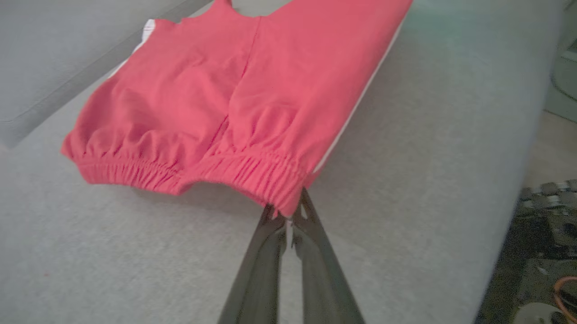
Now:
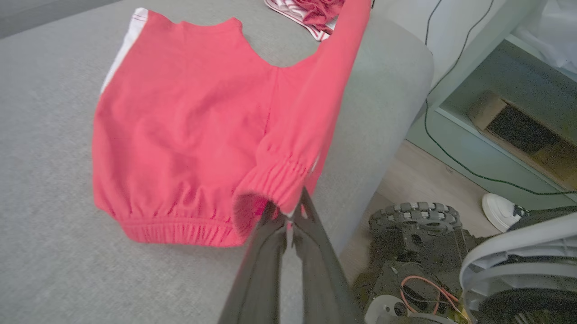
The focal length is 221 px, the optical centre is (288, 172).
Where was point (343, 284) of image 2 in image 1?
on the gripper
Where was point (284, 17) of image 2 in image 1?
out of view
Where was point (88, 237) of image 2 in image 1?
[227, 277]
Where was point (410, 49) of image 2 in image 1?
out of view
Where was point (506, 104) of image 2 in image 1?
out of view
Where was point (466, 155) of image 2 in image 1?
out of view
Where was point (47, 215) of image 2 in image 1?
[183, 254]
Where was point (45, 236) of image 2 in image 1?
[185, 279]
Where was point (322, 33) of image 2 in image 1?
out of view
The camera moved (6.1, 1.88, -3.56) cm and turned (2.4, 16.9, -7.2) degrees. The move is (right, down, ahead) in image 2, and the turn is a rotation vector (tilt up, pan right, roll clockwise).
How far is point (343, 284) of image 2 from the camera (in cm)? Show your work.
Match in image 1: it moves with the camera, so can't triangulate
Estimated depth ≈ 6.0 cm
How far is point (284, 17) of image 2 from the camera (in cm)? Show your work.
Match in image 1: out of view, so can't triangulate
Estimated depth ≈ 38.1 cm
